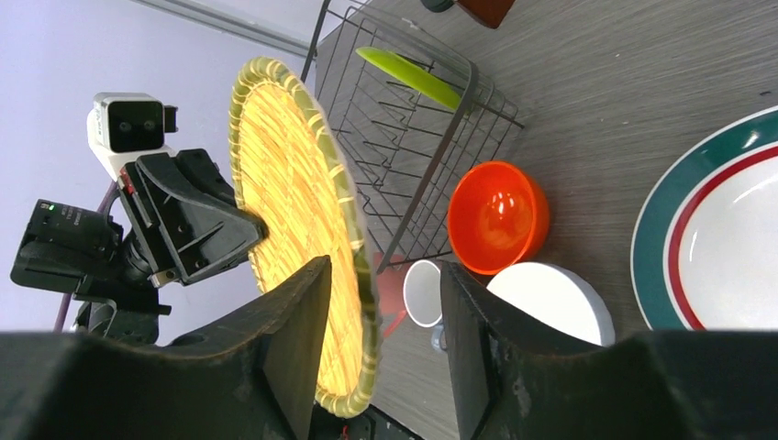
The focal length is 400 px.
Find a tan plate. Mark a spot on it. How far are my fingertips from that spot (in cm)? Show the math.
Where the fingertips would meet: at (383, 266), depth ≈ 14.9 cm
Tan plate: at (290, 173), depth ≈ 20.8 cm
Ahead = object depth − fingertip depth = 20.8 − 14.9 = 5.9 cm
Right of the fingertips ≈ -5.0 cm
Down from the fingertips ≈ -4.2 cm
Total distance = √(ahead² + right² + down²) = √(5.9² + (-5.0)² + (-4.2)²) = 8.8 cm
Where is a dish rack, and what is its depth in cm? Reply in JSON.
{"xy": [414, 142], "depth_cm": 59.0}
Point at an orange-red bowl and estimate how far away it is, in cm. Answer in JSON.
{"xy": [498, 206], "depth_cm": 41.6}
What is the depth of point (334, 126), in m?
0.813
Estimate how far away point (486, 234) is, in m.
0.423
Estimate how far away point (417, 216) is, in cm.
57.2
